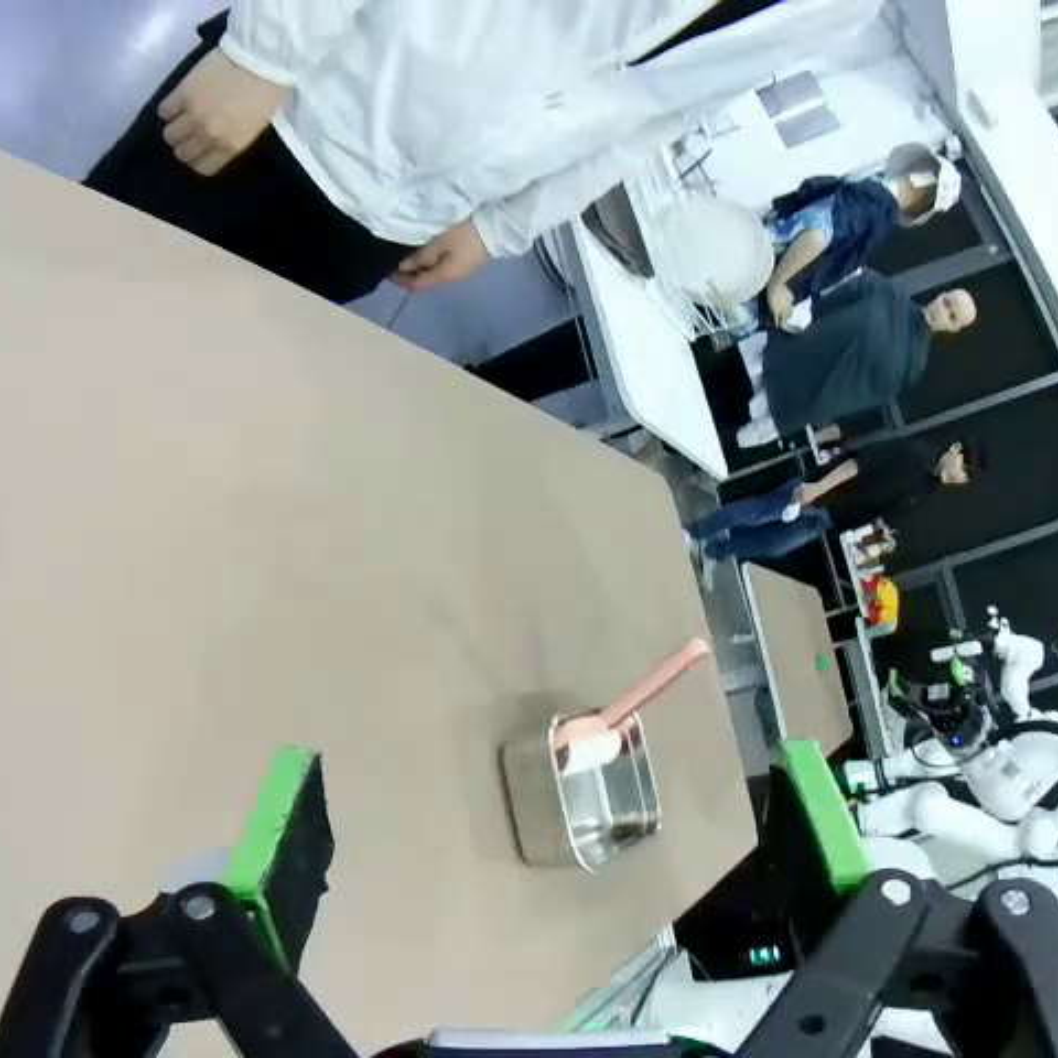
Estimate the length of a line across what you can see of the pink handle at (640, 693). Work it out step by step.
Real size ~ 10.7 cm
Endpoints: (605, 722), (705, 643)
Size in the image = sqrt((705 - 605)**2 + (722 - 643)**2) = 127 px
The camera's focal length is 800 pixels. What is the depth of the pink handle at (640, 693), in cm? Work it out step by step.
Distance = focal length * real size / size in the image = 800 * 10.7 / 127 = 67.4 cm
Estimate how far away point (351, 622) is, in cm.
52.2
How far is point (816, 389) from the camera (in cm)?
271.1
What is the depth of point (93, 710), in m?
0.33
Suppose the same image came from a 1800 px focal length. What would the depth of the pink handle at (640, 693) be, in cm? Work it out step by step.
Distance = focal length * real size / size in the image = 1800 * 10.7 / 127 = 151.7 cm
